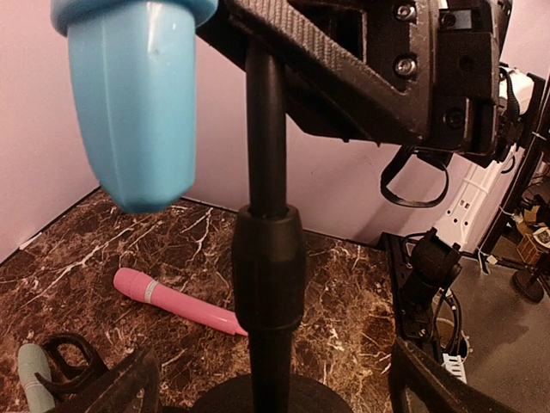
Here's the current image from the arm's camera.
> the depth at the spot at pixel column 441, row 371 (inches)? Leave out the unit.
2.6
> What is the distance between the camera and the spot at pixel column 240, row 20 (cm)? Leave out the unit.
6.1
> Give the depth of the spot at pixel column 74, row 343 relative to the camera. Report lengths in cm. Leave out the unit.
13.1
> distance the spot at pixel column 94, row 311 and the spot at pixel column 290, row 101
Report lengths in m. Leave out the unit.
0.435
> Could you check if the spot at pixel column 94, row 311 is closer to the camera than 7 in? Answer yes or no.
No
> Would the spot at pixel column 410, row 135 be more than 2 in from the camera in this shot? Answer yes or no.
Yes
